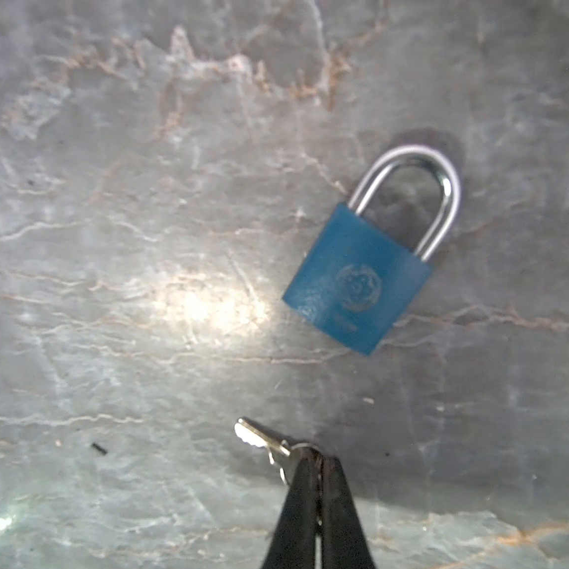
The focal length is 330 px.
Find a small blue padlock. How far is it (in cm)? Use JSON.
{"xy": [359, 280], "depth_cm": 7.1}
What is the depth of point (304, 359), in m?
0.09
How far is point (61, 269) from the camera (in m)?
0.09
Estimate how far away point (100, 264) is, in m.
0.09
